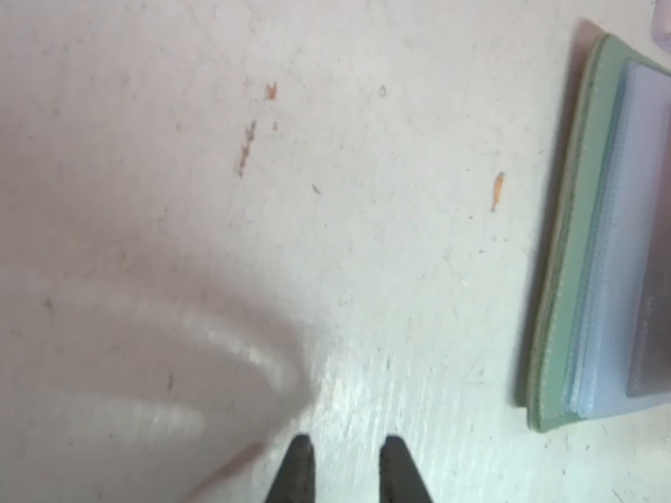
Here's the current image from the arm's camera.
**Question:** Let me know the depth of pixel (357, 464). Reply in plain English.
**Answer:** It's 0.122 metres away.

**Question:** Pick the nearer of pixel (53, 36) and pixel (297, 160). Reply in plain English.
**Answer:** Pixel (53, 36), it seems.

**Question:** Of pixel (365, 80) and pixel (570, 197), which one is farther from the camera? Reply in plain English.
**Answer:** Pixel (570, 197) is deeper.

**Question:** So how far away from us is pixel (107, 284) in this picture? Reply in plain English.
**Answer:** 0.086 metres from the camera.

**Question:** Find the distance between pixel (526, 64) and the camera. Reply in plain English.
**Answer:** Maybe 0.122 metres.

